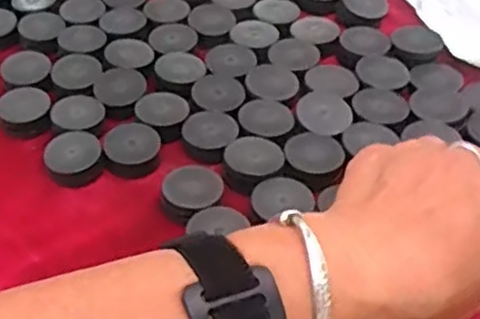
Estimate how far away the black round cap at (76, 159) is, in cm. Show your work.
Opposite edges: (42, 158), (102, 158)
Actual size ~ 3.4 cm
Size in the image = 102 - 42 = 60 px
Focal length ~ 700 px
Depth = focal length * actual size / size in the image = 700 * 3.4 / 60 = 39.7 cm
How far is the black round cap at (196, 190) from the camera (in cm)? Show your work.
Opposite edges: (160, 192), (223, 192)
Actual size ~ 3.5 cm
Size in the image = 223 - 160 = 63 px
Depth = focal length * actual size / size in the image = 700 * 3.5 / 63 = 38.9 cm
